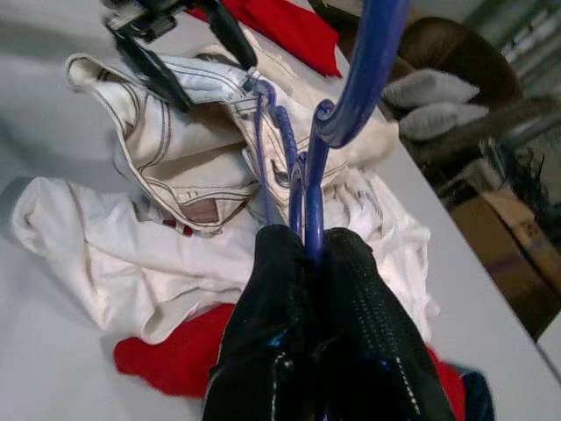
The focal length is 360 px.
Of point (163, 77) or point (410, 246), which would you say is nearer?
point (163, 77)

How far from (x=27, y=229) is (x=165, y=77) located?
0.161 metres

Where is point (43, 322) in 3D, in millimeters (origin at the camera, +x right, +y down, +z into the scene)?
(-174, 87, 266)

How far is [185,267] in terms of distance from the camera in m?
0.315

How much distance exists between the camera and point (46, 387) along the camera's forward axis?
248mm

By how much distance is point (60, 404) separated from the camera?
246 millimetres

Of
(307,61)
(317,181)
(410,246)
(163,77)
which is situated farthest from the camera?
(307,61)

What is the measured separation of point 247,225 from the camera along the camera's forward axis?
1.181 feet

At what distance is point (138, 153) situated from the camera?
0.270 meters

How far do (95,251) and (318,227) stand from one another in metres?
0.265

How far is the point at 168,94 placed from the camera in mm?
264

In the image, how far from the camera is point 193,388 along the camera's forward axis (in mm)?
257

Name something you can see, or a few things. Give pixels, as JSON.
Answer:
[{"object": "blue hanger", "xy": [302, 166]}]

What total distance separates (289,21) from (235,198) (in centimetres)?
51.5

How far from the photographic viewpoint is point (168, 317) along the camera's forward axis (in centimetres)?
28.9

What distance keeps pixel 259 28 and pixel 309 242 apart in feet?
2.235

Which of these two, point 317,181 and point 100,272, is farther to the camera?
point 100,272

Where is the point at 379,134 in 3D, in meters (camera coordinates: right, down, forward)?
(0.126, -0.088, 0.442)
